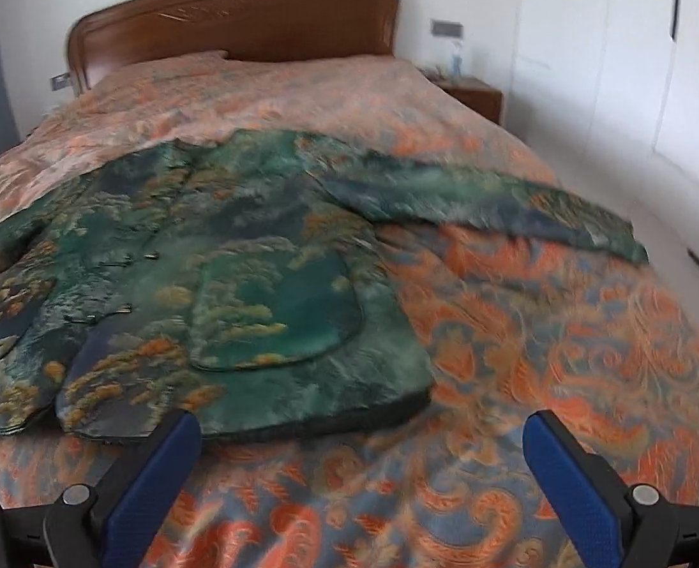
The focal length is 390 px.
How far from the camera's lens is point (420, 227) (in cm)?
47.8

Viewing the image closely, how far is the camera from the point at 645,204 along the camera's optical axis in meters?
1.210

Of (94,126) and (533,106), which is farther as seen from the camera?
(533,106)

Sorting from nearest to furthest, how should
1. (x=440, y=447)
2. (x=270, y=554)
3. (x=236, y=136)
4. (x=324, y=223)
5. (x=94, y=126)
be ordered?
(x=270, y=554)
(x=440, y=447)
(x=324, y=223)
(x=236, y=136)
(x=94, y=126)

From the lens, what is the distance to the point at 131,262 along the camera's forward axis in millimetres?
400

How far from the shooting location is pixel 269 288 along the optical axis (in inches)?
13.73

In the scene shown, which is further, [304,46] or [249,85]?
[304,46]

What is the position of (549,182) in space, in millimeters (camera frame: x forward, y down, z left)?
(573, -170, -328)

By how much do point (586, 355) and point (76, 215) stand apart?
693 millimetres

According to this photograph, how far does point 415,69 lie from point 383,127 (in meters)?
0.957

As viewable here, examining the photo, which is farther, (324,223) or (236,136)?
(236,136)

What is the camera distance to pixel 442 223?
47.4 cm

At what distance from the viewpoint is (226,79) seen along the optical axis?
1.412m

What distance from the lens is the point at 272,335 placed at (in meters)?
0.300

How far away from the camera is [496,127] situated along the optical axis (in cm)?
77.3

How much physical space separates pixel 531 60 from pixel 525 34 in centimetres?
17.7

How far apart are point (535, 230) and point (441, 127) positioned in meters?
0.404

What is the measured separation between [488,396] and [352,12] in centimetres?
198.9

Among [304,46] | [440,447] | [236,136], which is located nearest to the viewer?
[440,447]

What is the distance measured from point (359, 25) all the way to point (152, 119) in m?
1.250

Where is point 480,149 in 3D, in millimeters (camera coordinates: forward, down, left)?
(659, -247, -236)

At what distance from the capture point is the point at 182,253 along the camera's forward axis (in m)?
0.406

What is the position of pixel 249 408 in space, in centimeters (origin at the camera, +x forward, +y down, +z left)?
(24.6, 8.2, 6.7)
